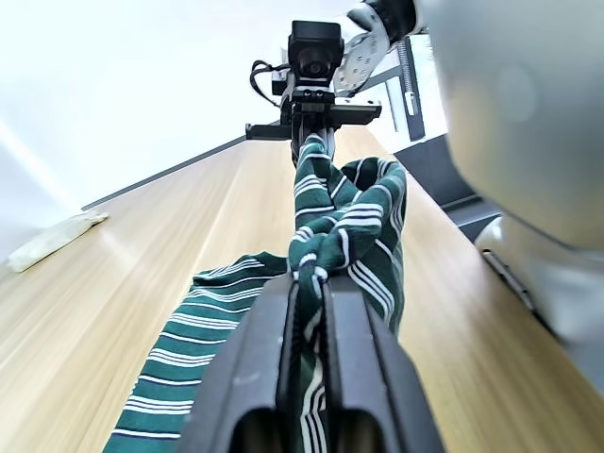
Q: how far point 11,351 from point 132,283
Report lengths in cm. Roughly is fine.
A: I get 17 cm.
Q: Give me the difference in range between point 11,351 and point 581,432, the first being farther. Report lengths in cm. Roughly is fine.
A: Roughly 23 cm.
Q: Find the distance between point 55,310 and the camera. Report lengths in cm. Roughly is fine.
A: About 40 cm from the camera.
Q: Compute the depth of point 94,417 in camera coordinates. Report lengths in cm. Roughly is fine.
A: About 23 cm.
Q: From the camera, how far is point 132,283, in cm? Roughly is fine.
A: It's roughly 38 cm from the lens.
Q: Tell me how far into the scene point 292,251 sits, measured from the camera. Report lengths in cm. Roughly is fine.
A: About 10 cm from the camera.
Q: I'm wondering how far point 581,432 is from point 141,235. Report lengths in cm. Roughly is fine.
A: About 57 cm.
